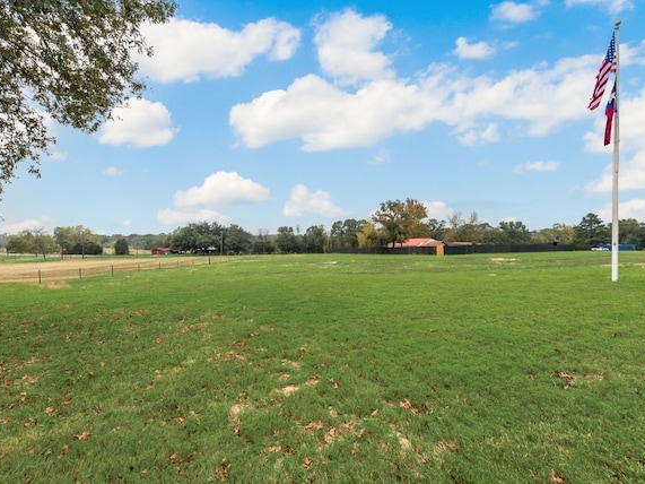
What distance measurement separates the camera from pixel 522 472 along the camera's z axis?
3523mm

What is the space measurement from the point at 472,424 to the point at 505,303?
7.49 metres

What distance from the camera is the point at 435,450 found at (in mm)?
3880

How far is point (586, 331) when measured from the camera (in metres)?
7.66

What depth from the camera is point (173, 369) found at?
20.6 ft

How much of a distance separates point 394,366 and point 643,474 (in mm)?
3277

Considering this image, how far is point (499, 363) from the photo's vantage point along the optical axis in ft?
20.1

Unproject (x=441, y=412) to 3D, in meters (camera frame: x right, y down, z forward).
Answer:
(1.60, 2.30, 4.67)

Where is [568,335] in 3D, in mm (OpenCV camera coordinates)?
(5293, 2008, 7529)

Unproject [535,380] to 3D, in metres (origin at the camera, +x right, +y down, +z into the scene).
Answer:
(3.36, 2.19, 5.50)

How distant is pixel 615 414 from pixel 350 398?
3.37 m

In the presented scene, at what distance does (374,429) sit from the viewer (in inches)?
170

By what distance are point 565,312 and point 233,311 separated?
9.51 metres

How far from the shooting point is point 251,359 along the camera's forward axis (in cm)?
674

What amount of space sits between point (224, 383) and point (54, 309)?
976cm

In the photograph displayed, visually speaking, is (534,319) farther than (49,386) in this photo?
Yes

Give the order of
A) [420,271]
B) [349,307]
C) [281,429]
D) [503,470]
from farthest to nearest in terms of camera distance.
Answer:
[420,271] → [349,307] → [281,429] → [503,470]

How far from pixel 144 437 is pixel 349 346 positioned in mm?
4205

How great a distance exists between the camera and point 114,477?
344 centimetres

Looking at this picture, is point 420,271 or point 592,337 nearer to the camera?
point 592,337

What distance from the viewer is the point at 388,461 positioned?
12.2 ft

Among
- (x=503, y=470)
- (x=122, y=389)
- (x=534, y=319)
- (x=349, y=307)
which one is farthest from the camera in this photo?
(x=349, y=307)

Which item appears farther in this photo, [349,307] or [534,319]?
[349,307]
